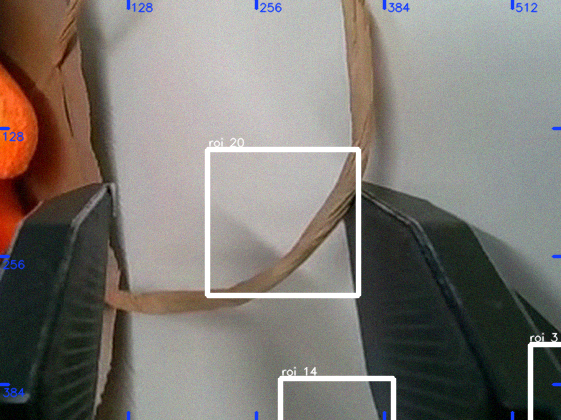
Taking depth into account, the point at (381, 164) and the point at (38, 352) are 0.061m apart.
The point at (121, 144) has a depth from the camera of 0.172m.
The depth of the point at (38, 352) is 0.059m.
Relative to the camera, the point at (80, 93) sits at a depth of 0.167m.
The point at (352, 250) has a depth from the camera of 0.101m.
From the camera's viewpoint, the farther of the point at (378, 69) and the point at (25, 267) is the point at (378, 69).
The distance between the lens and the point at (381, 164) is 0.102m.
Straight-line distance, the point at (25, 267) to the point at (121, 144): 0.108m.
